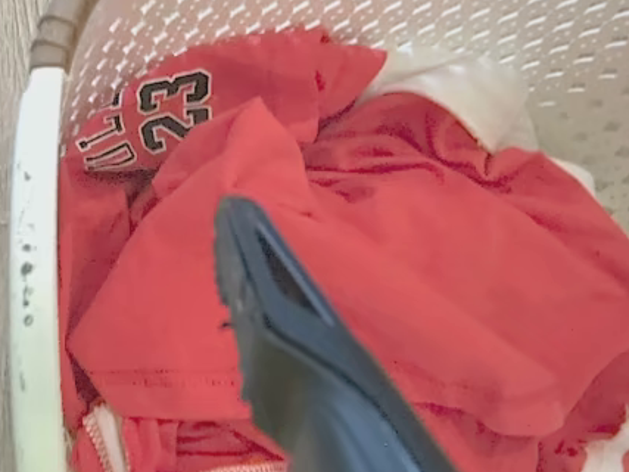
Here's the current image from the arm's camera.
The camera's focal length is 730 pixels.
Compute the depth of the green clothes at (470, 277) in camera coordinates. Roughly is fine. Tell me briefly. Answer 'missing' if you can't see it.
missing
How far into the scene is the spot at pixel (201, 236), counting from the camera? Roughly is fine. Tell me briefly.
About 266 mm.
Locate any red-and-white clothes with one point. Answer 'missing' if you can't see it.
(448, 269)
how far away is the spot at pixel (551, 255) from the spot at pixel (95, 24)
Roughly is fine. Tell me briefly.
My estimate is 217 mm.
